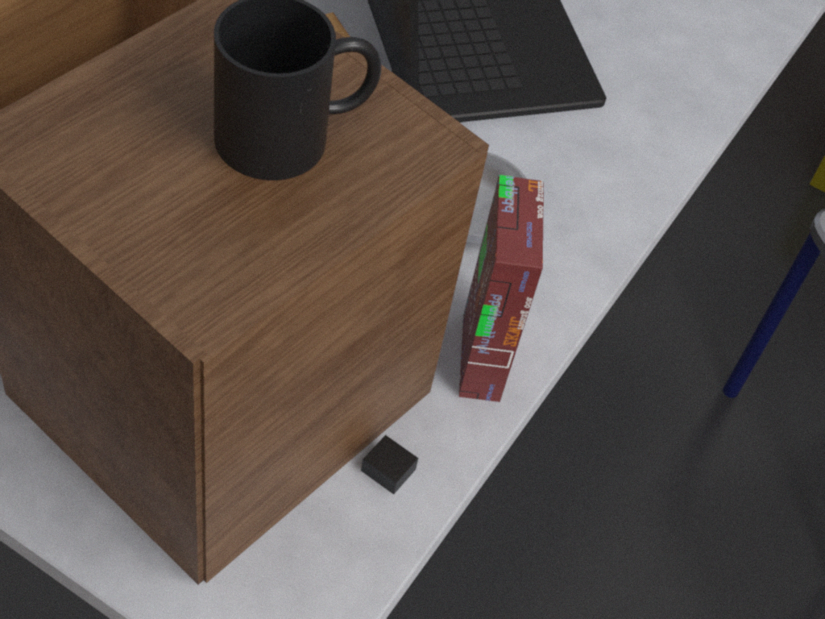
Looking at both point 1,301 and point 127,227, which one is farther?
point 1,301

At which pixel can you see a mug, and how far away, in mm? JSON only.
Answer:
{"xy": [281, 105], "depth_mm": 846}

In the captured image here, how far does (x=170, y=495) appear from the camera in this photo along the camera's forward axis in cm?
97.9

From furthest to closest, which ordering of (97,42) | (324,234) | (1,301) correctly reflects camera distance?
(97,42) > (1,301) > (324,234)

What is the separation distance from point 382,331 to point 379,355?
3.4cm

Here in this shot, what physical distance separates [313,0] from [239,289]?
73.1 cm

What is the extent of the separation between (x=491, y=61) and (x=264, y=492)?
622 millimetres

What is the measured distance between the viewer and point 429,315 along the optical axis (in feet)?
3.491

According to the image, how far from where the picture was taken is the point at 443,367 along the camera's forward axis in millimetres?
1212

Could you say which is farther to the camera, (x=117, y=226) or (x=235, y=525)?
(x=235, y=525)

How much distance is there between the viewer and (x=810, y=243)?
78.01 inches

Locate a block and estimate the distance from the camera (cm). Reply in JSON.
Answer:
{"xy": [389, 464], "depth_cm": 111.9}

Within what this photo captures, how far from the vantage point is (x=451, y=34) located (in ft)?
4.817

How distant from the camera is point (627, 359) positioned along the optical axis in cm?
233.5

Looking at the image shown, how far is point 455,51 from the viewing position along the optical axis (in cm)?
145.0

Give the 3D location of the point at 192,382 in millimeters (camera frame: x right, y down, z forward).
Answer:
(-138, 46, 824)

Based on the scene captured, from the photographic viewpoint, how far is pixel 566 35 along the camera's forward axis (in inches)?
58.65

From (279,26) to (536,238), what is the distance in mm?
286

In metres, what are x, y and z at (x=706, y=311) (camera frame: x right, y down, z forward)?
(0.541, 0.004, 2.423)
